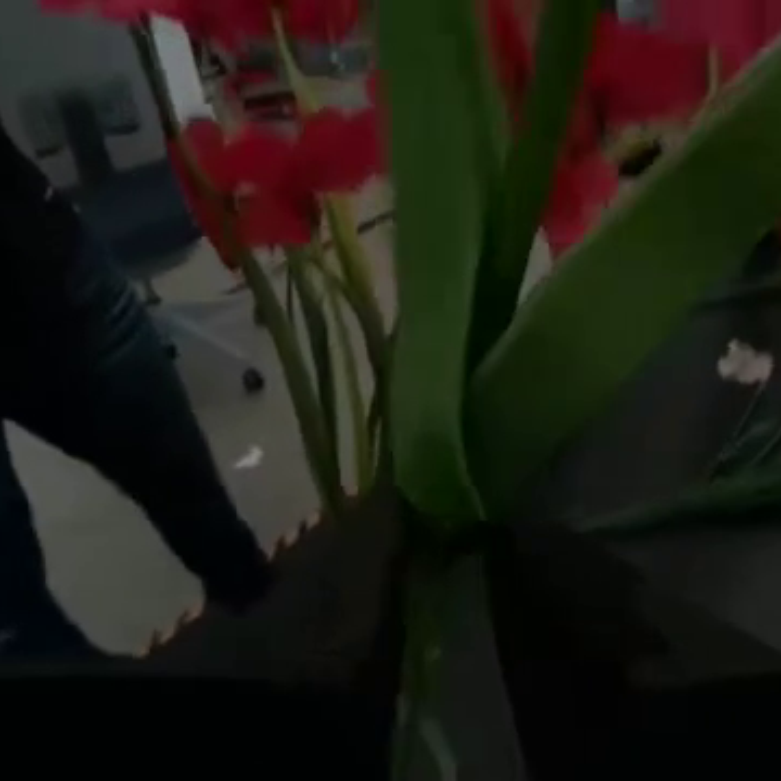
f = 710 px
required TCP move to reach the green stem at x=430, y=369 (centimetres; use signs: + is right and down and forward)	-0.4, -2.6, -0.8
